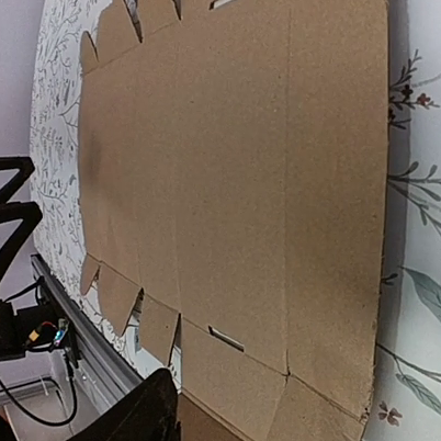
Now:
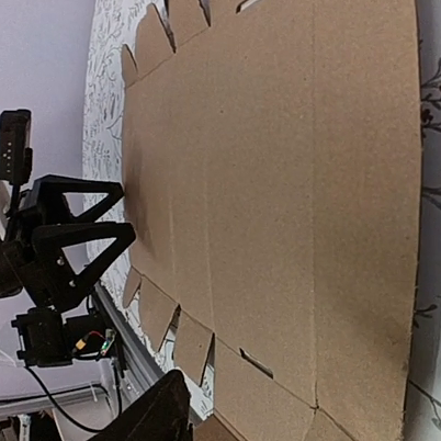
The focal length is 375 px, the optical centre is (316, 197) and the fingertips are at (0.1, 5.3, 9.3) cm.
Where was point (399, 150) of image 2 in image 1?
[368, 143]
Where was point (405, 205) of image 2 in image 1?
[373, 189]
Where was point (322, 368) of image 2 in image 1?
[294, 336]
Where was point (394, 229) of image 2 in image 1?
[363, 209]
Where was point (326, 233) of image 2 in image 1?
[298, 214]
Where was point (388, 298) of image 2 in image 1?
[358, 267]
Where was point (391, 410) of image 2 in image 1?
[362, 366]
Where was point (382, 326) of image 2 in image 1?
[352, 292]
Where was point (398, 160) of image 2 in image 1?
[367, 152]
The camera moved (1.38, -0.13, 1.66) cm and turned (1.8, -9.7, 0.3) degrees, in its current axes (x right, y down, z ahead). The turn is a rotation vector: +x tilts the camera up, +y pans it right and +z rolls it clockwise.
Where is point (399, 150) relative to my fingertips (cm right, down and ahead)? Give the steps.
Match in image 1: (368, 143)
Lens distortion: small
With the camera's turn undone = (368, 143) rotated by (-1.8, 9.7, -0.3) degrees = (434, 153)
Parallax in x = 434 - 399 = 35 px
Pixels from centre = 434 - 316 = 118 px
Depth = (focal length * move right - pixels from centre * move ahead) / parallax = (375 * 1.38 - 118 * 1.66) / 35 = (517.5 - 195.88) / 35 = 321.62 / 35 = 9.2 cm
Right of the camera = (x - centre x) * depth / focal length = (399 - 316) * 9.2 / 375 = 2.0 cm
Down from the camera = (y - centre y) * depth / focal length = (150 - 197) * 9.2 / 375 = -1.2 cm
From the fingertips = (right, down, depth) - fingertips = (2.0, -1.2, 9.2) - (0.1, 5.3, 9.3) = (1.9, -6.5, -0.1) cm
Between the fingers? no
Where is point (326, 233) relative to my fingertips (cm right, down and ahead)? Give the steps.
Match in image 1: (298, 214)
Lens distortion: small
With the camera's turn undone = (298, 214) rotated by (-1.8, 9.7, -0.3) degrees = (362, 226)
Parallax in x = 362 - 326 = 36 px
Pixels from centre = 362 - 316 = 46 px
Depth = (focal length * move right - pixels from centre * move ahead) / parallax = (375 * 1.38 - 46 * 1.66) / 36 = (517.5 - 76.36) / 36 = 441.14 / 36 = 12.3 cm
Right of the camera = (x - centre x) * depth / focal length = (326 - 316) * 12.3 / 375 = 0.3 cm
Down from the camera = (y - centre y) * depth / focal length = (233 - 197) * 12.3 / 375 = 1.2 cm
From the fingertips = (right, down, depth) - fingertips = (0.3, 1.2, 12.3) - (0.1, 5.3, 9.3) = (0.2, -4.1, 3.0) cm
Between the fingers? no
